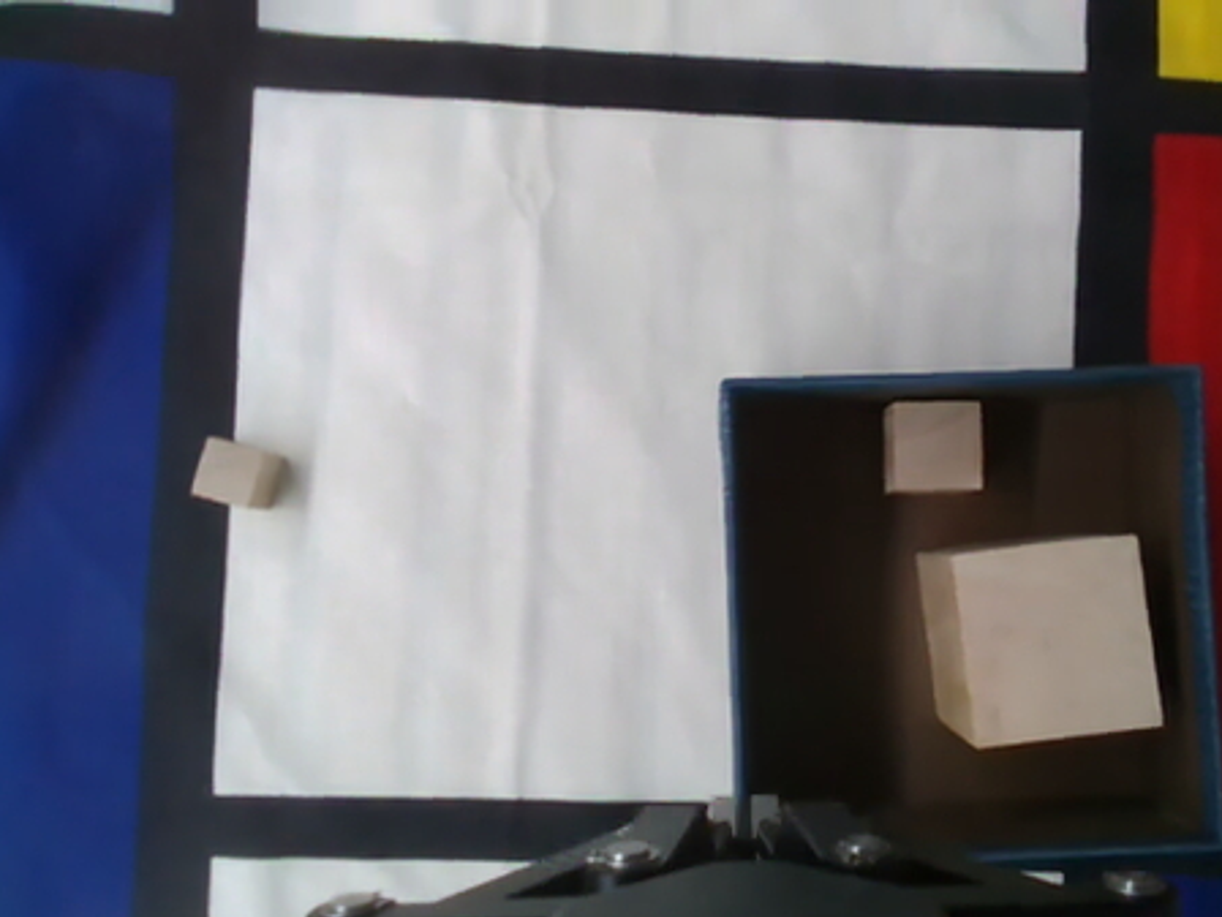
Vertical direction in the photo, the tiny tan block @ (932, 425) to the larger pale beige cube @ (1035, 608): down.
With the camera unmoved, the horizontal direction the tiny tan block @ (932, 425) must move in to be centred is left.
